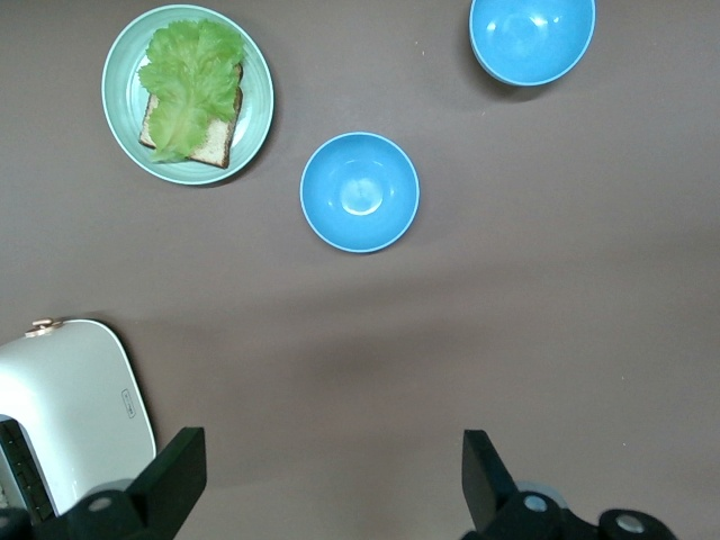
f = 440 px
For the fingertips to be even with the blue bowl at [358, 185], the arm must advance 37.8 centimeters.
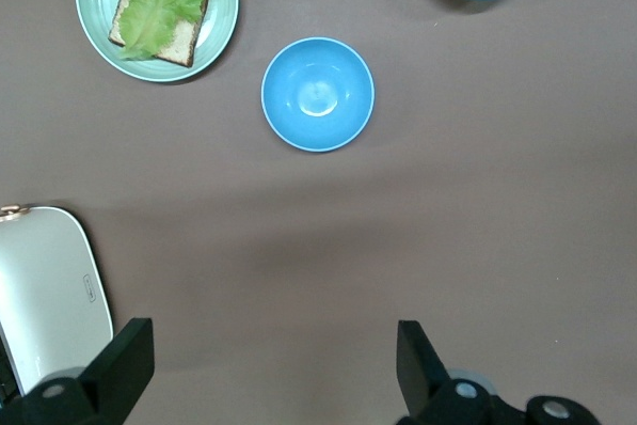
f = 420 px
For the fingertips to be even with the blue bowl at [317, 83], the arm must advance 37.8 centimeters.
